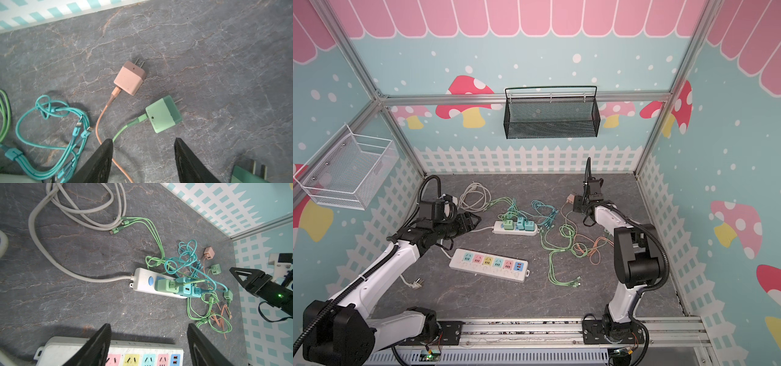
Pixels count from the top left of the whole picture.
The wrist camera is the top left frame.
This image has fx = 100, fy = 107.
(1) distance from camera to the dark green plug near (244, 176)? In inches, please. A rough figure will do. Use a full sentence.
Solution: The range from the camera to the dark green plug near (244, 176) is 5 inches.
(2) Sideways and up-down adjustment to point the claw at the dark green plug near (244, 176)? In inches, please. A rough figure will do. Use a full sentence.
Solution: To line the gripper up with the dark green plug near (244, 176), it should move 5 inches right and 3 inches down.
